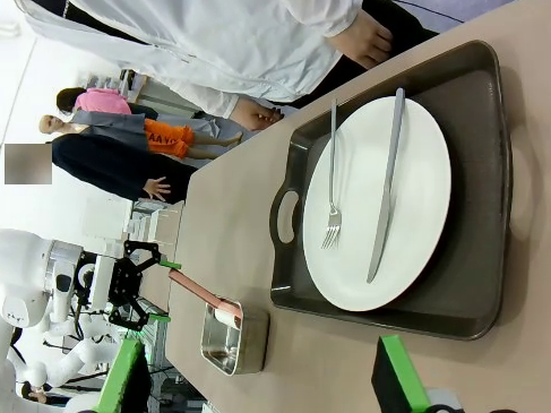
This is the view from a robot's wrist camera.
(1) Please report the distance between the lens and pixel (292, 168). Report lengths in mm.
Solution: 661
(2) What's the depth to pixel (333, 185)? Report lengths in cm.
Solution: 56.0
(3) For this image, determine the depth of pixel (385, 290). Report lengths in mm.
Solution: 423
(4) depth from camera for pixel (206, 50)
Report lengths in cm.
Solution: 67.9
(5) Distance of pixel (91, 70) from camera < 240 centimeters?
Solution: Nope
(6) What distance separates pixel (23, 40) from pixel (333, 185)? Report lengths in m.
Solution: 5.169
